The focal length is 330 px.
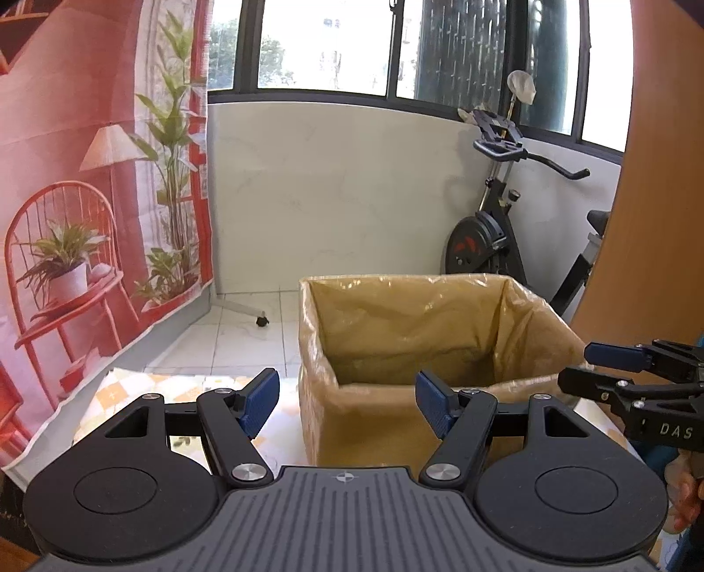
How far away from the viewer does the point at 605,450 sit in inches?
2.08

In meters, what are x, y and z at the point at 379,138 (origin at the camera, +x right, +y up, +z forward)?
(0.142, 0.781, 1.460)

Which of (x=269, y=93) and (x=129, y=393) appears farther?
(x=269, y=93)

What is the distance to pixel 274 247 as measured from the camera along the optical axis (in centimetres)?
163.3

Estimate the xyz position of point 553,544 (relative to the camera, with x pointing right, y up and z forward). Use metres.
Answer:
(0.033, -0.040, 0.034)

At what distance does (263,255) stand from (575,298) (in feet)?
4.734

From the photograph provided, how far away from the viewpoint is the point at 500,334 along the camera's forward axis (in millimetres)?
424

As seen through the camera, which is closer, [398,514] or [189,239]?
[398,514]

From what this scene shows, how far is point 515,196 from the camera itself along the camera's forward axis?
46.49 inches

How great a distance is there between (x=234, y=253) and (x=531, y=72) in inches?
78.85

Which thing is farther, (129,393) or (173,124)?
(173,124)

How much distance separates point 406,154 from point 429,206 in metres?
0.310

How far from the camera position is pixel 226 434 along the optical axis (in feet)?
0.240

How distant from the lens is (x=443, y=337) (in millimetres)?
436

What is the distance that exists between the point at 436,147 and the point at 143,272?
1.466 meters

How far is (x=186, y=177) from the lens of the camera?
1.088 metres

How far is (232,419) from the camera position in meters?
0.081

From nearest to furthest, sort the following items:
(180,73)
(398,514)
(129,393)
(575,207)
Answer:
(398,514) → (129,393) → (180,73) → (575,207)

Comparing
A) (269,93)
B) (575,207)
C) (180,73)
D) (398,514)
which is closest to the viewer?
(398,514)

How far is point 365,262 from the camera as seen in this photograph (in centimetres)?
177.8

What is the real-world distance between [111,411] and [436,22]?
7.010ft

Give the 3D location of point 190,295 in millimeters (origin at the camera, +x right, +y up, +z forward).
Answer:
(-667, 12, 1259)

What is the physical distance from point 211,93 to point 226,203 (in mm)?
598
